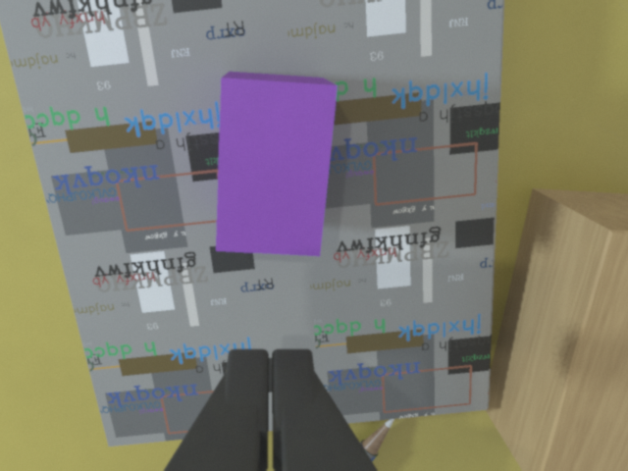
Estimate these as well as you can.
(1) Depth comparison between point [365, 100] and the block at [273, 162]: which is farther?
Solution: point [365, 100]
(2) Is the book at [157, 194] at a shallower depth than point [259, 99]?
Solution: no
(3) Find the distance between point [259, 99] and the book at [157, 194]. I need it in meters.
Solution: 0.061
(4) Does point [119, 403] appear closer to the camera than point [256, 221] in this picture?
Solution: no
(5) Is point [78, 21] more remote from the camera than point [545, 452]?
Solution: no
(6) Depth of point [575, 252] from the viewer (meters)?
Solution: 0.181
